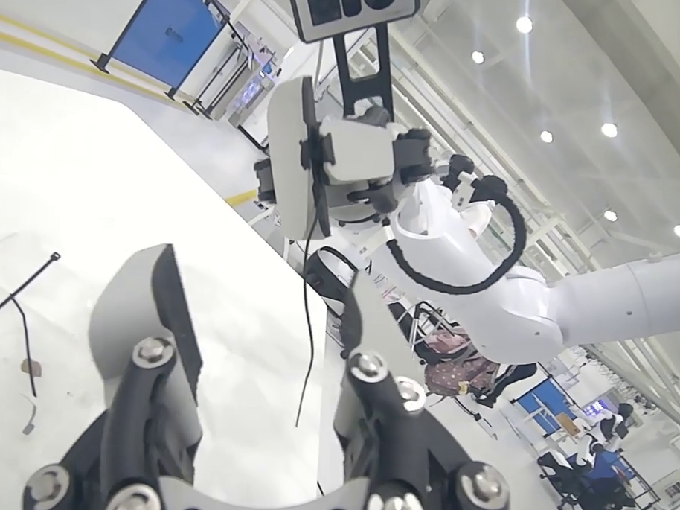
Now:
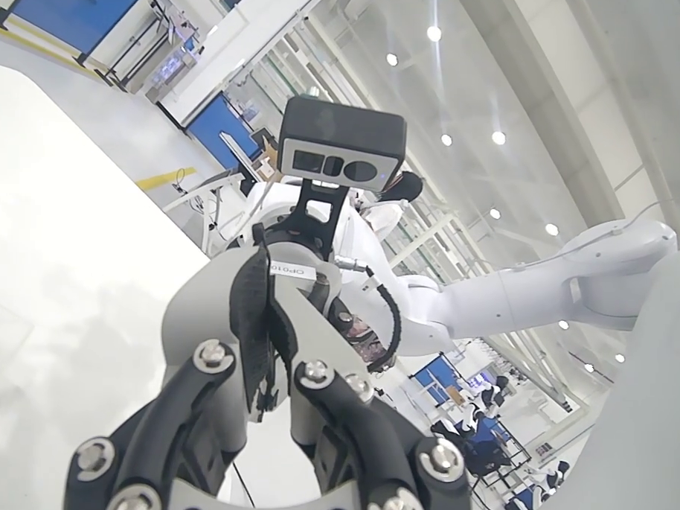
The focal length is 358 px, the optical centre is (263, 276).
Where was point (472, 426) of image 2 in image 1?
[588, 461]
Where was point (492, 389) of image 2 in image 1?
[614, 419]
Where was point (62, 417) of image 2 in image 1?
hidden
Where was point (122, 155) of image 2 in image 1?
[207, 177]
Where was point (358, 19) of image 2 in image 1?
[437, 21]
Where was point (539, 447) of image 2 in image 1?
[670, 488]
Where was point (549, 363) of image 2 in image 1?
out of view
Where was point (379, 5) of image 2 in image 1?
[461, 3]
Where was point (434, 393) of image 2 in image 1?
[541, 421]
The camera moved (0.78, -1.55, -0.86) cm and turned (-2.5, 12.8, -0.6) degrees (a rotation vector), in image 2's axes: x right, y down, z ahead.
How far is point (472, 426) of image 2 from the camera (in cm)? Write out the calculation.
Same point in image 1: (588, 461)
Lens distortion: too large to triangulate
Depth ≈ 429.0 cm
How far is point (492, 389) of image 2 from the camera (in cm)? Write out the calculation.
Same point in image 1: (614, 419)
Lens distortion: too large to triangulate
Depth ≈ 490.2 cm
